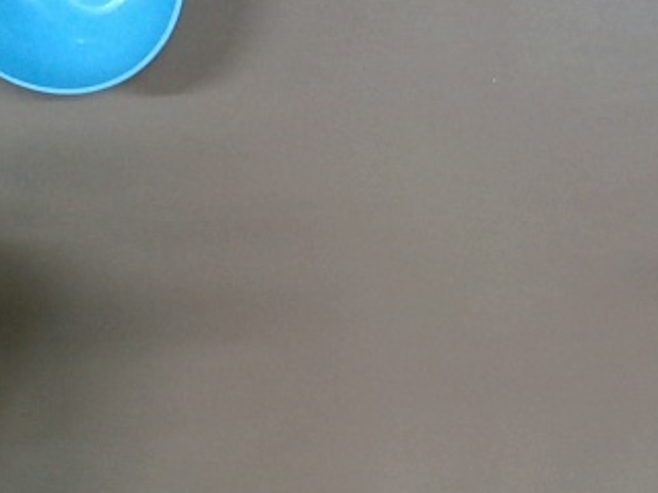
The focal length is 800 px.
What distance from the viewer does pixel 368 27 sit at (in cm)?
49.0

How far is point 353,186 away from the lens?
0.519m

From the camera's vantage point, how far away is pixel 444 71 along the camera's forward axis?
49.6 cm

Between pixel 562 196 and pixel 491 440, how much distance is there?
185 mm

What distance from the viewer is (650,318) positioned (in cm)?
54.3

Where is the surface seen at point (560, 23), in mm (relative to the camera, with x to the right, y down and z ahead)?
(145, -140, 485)

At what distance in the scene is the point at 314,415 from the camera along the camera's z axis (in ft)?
1.864

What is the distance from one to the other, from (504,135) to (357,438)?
23.7cm

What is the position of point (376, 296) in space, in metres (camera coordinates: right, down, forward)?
(0.033, 0.033, 0.541)

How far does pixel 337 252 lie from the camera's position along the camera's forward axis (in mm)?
533

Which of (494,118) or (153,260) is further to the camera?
(153,260)

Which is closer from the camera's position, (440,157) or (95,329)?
(440,157)

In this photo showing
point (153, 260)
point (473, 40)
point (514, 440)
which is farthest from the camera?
point (514, 440)

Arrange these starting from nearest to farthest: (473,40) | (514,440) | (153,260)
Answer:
(473,40)
(153,260)
(514,440)

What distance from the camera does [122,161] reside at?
51.9cm

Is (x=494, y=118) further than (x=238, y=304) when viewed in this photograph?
No

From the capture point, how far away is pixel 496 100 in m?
0.500

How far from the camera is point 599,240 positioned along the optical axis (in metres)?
0.527

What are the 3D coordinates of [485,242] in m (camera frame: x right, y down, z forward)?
(0.106, -0.003, 0.529)

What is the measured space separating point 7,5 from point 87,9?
0.141 feet

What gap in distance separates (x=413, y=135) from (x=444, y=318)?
0.421 feet

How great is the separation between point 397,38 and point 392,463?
11.75 inches

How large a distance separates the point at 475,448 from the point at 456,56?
0.915ft
